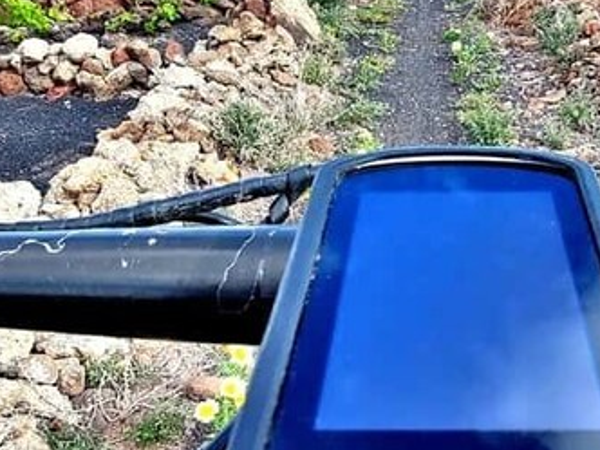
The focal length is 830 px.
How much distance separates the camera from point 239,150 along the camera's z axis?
552 centimetres

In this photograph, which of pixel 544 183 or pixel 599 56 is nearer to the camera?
pixel 544 183

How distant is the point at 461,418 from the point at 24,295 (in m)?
0.42

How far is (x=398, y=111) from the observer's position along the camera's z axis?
6727 mm

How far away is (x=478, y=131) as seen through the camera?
18.6 feet

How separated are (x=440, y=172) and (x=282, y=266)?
15 centimetres

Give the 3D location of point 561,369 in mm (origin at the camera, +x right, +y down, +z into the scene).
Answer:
(153, 85, 470)

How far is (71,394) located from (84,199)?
136 cm

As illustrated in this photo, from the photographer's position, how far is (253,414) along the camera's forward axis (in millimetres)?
442

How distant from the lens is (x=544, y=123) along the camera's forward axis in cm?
586

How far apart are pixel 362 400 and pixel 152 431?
2729 millimetres

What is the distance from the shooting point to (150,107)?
5686 mm

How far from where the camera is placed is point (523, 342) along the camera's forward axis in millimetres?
502

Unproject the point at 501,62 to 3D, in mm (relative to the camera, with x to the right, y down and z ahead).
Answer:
(1933, -1554, 7686)

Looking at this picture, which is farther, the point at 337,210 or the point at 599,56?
the point at 599,56

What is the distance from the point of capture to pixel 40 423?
9.73 ft

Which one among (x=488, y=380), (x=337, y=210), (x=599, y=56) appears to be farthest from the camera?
(x=599, y=56)

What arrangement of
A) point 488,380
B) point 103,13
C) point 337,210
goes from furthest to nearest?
point 103,13
point 337,210
point 488,380

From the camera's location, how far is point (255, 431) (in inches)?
17.1

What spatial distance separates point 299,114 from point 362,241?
546 cm

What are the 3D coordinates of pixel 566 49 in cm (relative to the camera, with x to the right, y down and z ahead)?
(245, -161, 729)

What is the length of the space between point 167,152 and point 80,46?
3.93 metres
